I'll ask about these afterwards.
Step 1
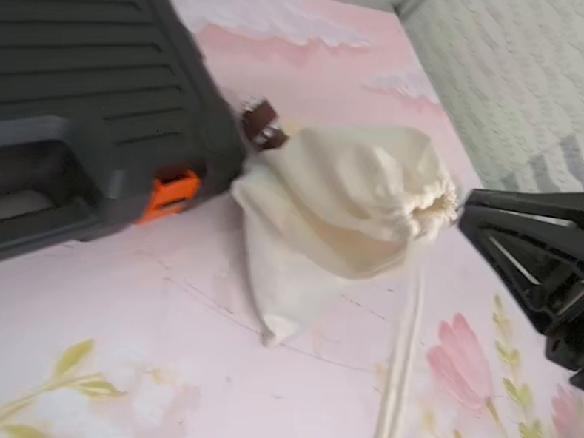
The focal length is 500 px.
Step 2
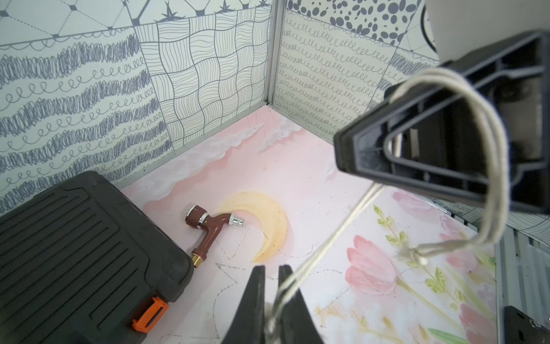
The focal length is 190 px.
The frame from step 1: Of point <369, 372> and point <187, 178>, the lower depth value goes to point <187, 178>.
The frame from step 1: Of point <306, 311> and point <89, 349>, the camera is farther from point <306, 311>.
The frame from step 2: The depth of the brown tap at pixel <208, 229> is 370 millimeters.
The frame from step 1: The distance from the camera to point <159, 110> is 361 millimeters.
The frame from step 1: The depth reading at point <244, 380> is 398 millimeters.
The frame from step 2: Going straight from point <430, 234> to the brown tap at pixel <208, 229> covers 493 millimeters.
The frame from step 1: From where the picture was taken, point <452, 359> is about 546 millimeters away.
